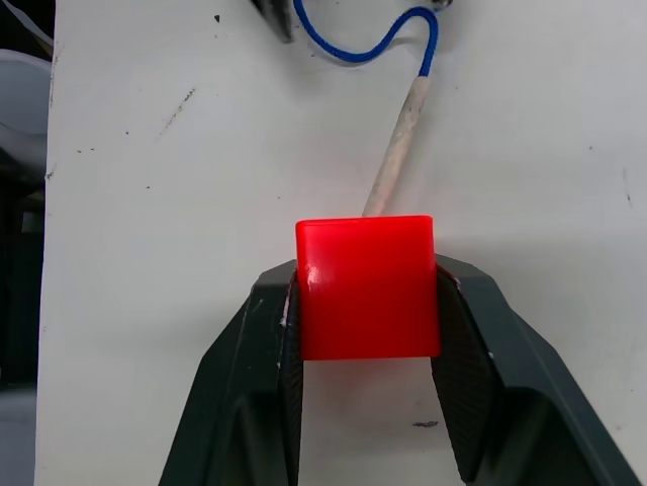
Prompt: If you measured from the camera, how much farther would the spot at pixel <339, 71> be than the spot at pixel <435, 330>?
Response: approx. 4.1 cm

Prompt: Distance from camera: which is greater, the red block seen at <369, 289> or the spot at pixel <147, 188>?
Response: the spot at pixel <147, 188>

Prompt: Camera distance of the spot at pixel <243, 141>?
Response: approx. 11.8 cm

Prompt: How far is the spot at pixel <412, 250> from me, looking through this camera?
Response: approx. 8.2 cm

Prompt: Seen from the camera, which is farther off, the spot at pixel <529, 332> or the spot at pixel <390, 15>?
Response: the spot at pixel <390, 15>

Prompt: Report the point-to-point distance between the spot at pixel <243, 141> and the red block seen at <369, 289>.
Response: approx. 6.3 cm

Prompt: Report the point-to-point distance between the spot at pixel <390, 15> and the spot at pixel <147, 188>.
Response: approx. 9.3 cm

